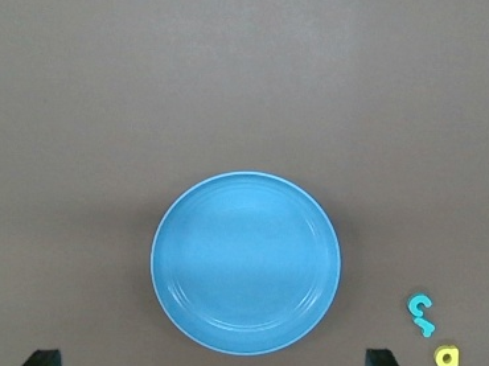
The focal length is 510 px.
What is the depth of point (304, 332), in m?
0.545
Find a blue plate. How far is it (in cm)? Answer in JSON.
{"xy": [245, 247], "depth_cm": 55.6}
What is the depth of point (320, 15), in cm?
53.1
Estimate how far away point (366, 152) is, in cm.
54.8
